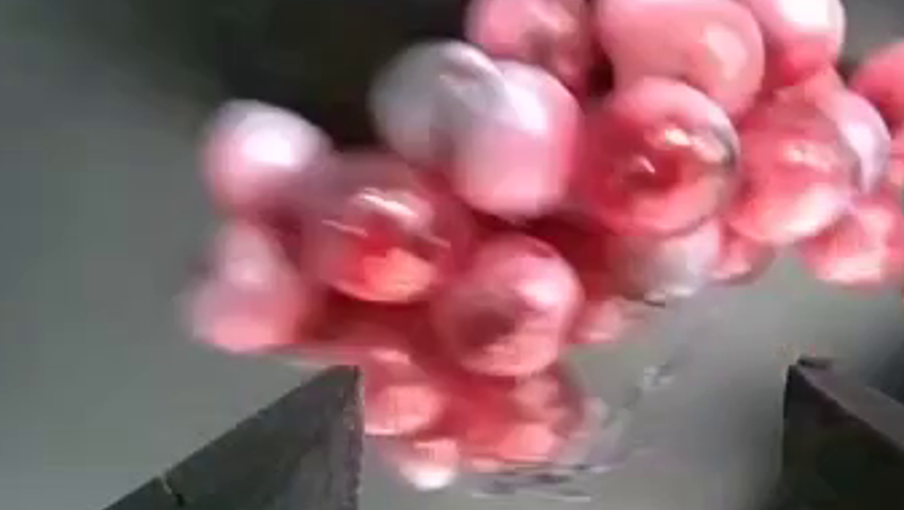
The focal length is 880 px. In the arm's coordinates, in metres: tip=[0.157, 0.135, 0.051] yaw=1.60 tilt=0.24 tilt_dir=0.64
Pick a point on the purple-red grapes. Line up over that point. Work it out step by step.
Purple-red grapes: pixel (570, 189)
Spot straight below the gripper: (570, 336)
Gap right in the image ≈ 0.001 m
Gap up in the image ≈ 0.020 m
Image right, in the arm's axes = (cos(yaw), sin(yaw)) = (cos(1.60), sin(1.60)) = (-0.029, 1.000)
Image up, in the arm's axes = (-sin(yaw), cos(yaw)) = (-1.000, -0.029)
Move = gap right · image right + gap up · image up = 0.001 · (-0.029, 1.000) + 0.020 · (-1.000, -0.029) = (-0.020, 0.000) m
Target = tip + move = (0.157, 0.135) + (-0.020, 0.000) = (0.137, 0.135) m
Length of the move = √((-0.020)² + 0.000²) = 0.02000 m
Lined up before the move (within 0.02 m)? 0.02000 ≥ 0.02, so no
